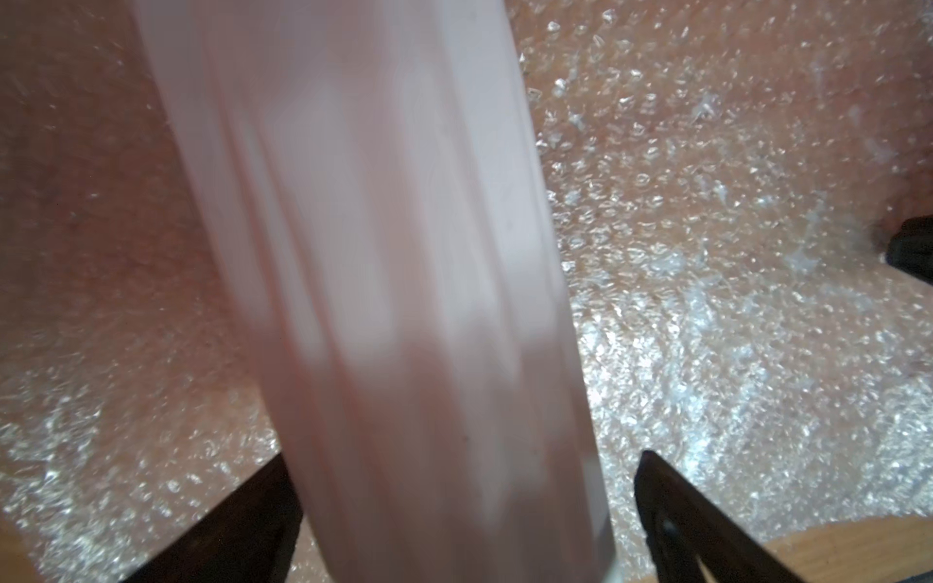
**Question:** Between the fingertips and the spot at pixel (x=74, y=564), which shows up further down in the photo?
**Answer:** the spot at pixel (x=74, y=564)

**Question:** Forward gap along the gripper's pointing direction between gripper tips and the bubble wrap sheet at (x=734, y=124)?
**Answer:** about 8.5 centimetres

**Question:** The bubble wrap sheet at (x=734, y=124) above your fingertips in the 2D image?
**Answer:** yes

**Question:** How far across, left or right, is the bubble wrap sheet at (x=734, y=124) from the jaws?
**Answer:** right by 10.8 centimetres

